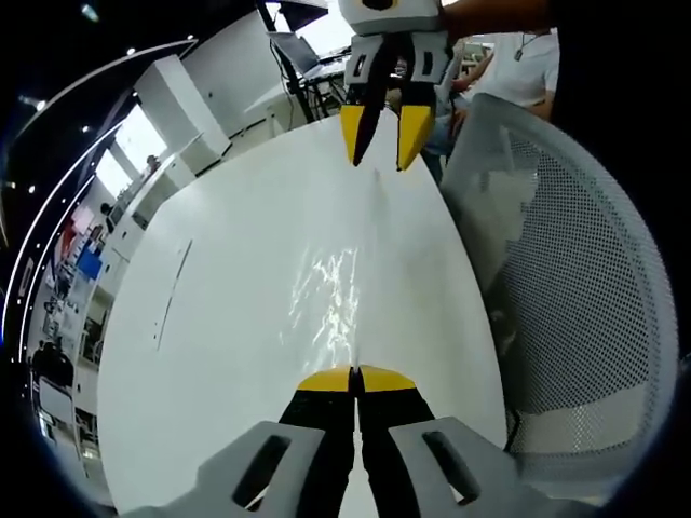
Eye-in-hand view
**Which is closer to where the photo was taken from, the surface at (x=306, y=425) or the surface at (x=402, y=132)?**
The surface at (x=306, y=425).

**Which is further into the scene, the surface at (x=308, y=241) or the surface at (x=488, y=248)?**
The surface at (x=308, y=241).

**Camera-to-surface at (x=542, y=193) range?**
Around 16.3 cm.

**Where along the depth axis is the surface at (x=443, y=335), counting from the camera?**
Around 21.7 cm.

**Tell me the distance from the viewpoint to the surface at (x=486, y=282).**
Around 24.9 cm.

